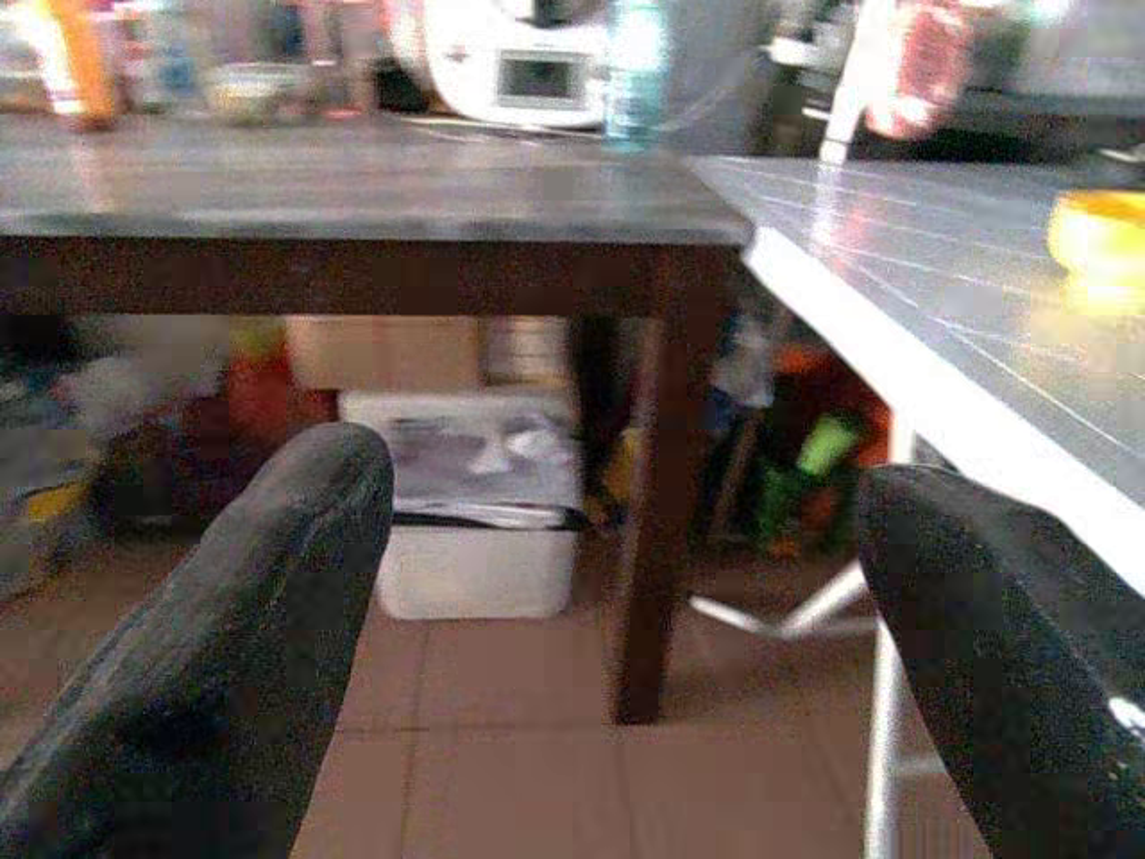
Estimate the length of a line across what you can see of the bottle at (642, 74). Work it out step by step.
True span ≈ 6.5 cm
Edges: (611, 73), (667, 76)
Span in pixels = √((667 - 611)² + (76 - 73)²) = 56 px
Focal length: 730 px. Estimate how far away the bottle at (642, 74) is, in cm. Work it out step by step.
Depth = focal length · true span / span in pixels = 730 · 6.5 / 56 = 84.7 cm
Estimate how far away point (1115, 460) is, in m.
0.297
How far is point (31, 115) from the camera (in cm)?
91.1
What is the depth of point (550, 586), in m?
1.118
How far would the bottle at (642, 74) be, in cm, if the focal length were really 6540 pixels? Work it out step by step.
Depth = focal length · true span / span in pixels = 6540 · 6.5 / 56 = 759.1 cm
